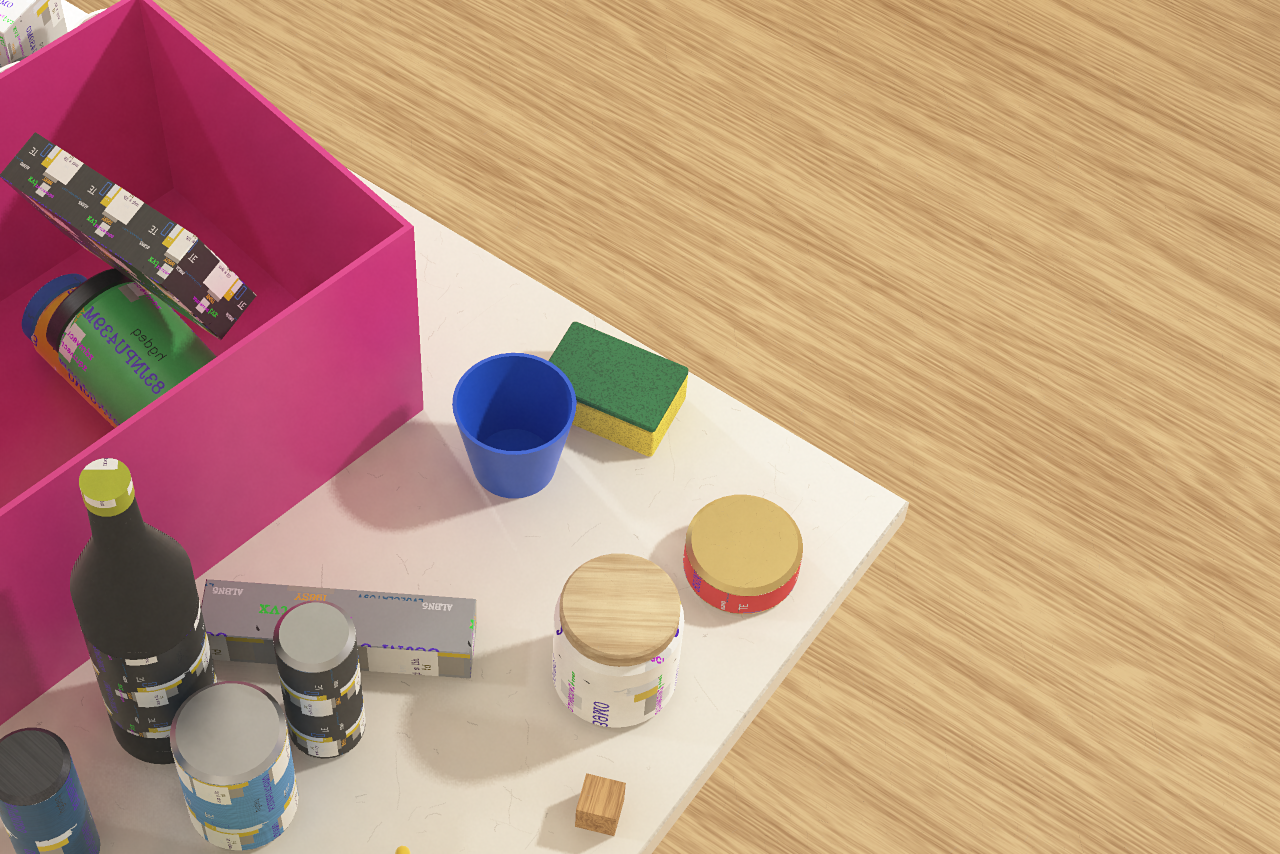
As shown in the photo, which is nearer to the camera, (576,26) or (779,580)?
(779,580)

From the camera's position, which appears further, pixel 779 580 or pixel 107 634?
pixel 779 580

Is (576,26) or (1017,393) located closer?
(1017,393)

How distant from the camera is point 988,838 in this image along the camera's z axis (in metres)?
2.323

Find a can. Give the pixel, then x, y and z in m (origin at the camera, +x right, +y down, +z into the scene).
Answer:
[742,554], at (0.073, 0.091, 1.660)

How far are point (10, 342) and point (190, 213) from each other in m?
0.180

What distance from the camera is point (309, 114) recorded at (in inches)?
110.83

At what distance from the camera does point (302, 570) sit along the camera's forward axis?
167.6cm

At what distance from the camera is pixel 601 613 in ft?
5.090

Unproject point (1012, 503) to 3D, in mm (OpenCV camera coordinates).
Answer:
(409, 84, 2548)

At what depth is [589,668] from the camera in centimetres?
155.0

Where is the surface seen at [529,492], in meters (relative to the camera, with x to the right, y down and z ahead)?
(-0.082, 0.048, 1.714)

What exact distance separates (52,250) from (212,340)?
14.7cm

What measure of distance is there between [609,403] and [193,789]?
43.3 cm

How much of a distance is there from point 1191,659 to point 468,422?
3.467ft

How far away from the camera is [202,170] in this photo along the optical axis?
179.5 cm

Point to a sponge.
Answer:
(620, 387)

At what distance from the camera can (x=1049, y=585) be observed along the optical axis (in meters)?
2.491

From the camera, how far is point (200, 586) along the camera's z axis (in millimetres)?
1665
